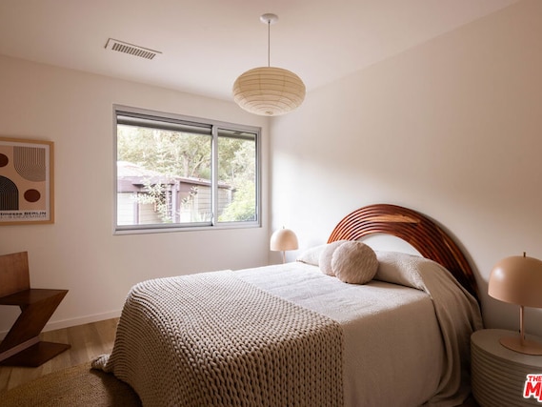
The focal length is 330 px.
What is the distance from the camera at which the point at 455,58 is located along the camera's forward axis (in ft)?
8.10

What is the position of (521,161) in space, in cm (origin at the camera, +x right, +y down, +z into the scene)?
(162, -27, 215)

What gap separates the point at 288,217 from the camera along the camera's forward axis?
13.6ft

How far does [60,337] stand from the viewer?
9.48 ft

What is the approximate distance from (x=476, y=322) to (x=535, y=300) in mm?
668

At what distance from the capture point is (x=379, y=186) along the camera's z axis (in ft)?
9.96

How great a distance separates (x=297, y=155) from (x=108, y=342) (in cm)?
274

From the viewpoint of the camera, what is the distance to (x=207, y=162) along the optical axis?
4063 millimetres

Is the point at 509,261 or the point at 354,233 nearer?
the point at 509,261

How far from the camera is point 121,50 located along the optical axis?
2718mm

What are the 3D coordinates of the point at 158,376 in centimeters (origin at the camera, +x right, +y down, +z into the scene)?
(-55, 85, 161)

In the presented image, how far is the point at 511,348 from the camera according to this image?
186 cm

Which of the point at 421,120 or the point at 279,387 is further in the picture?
the point at 421,120

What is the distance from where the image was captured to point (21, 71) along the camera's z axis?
288 cm

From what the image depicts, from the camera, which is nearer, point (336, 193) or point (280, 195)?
point (336, 193)

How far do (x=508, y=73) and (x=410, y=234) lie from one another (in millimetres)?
1297

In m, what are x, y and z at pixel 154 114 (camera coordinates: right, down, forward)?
(-1.28, -0.98, 3.60)

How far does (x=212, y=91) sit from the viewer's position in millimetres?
3749

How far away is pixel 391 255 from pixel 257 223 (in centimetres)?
214

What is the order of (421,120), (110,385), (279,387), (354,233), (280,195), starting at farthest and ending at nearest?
(280,195) > (354,233) > (421,120) > (110,385) > (279,387)

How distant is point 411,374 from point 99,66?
3496mm

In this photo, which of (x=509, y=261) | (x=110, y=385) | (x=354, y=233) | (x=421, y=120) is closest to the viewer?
(x=509, y=261)

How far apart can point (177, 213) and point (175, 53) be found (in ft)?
5.82
